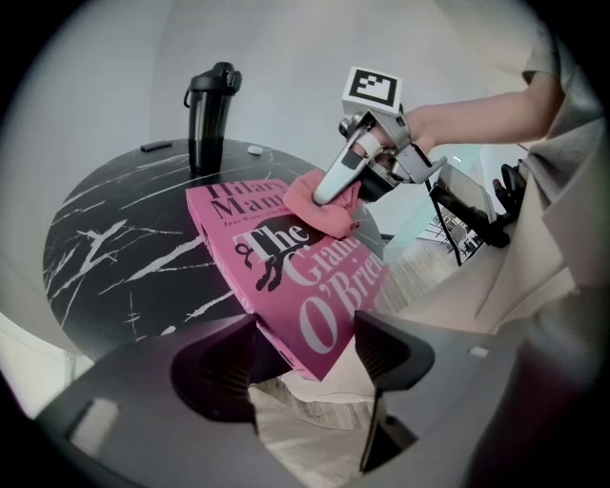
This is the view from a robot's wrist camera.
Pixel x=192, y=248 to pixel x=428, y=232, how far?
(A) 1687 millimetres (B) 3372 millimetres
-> (B) 3372 millimetres
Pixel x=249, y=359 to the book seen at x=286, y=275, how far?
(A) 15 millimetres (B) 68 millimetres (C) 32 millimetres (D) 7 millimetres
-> (B) 68 millimetres
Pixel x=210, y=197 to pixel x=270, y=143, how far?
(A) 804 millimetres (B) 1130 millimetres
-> (A) 804 millimetres
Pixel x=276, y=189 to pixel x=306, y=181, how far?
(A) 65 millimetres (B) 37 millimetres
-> (A) 65 millimetres
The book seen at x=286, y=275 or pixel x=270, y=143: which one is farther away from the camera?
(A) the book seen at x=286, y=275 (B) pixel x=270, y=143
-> (B) pixel x=270, y=143
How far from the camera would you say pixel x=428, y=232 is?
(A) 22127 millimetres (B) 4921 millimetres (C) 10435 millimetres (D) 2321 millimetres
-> (D) 2321 millimetres
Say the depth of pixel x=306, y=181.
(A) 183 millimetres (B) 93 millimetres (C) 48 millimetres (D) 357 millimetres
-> (A) 183 millimetres
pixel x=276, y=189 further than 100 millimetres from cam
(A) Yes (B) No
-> (A) Yes
